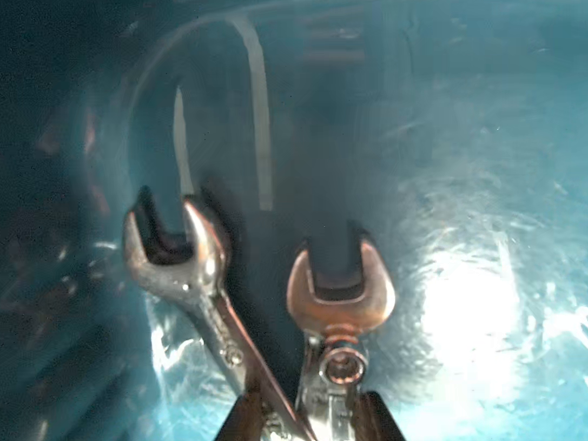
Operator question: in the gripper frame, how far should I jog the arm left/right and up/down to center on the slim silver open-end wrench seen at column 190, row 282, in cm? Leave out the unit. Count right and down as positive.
[-3.0, -3.0]

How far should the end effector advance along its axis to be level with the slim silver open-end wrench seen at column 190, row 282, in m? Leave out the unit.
0.011

